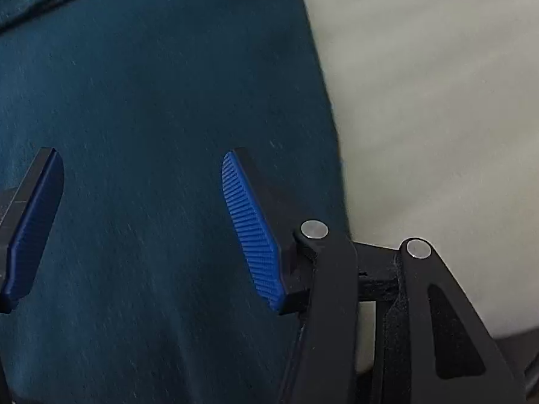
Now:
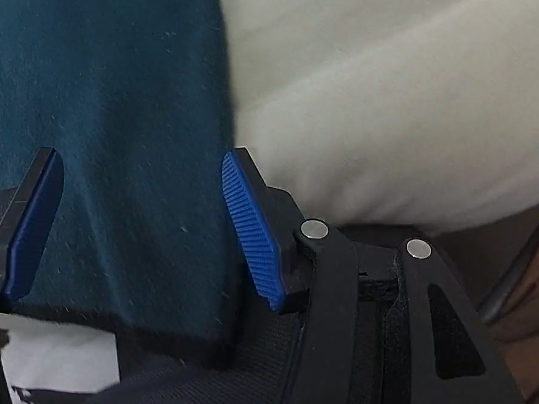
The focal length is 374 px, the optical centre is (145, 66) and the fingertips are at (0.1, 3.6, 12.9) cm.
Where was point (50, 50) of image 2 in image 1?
[124, 145]
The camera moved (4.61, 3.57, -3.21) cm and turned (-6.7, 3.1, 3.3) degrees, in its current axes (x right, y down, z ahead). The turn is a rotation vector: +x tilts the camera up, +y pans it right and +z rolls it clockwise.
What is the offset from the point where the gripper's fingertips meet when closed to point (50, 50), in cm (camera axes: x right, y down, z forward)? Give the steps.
Match in image 1: (124, 145)
Lens distortion: small
Corrected for the turn = (124, 145) rotated by (6.7, -3.1, -3.3) degrees = (107, 102)
Parallax in x = 107 - 50 = 57 px
Pixels from centre = 107 - 145 = -38 px
Depth = (focal length * move right - pixels from centre * move ahead) / parallax = (374 * 4.61 - (-38) * (-3.21)) / 57 = (1724.14 - 121.98) / 57 = 1602.16 / 57 = 28.1 cm
Right of the camera ≈ -7.3 cm
Down from the camera ≈ -1.2 cm
Offset = (right, down, depth) - fingertips = (-7.3, -1.2, 28.1) - (0.1, 3.6, 12.9) = (-7.4, -4.8, 15.2) cm
Between the fingers? no
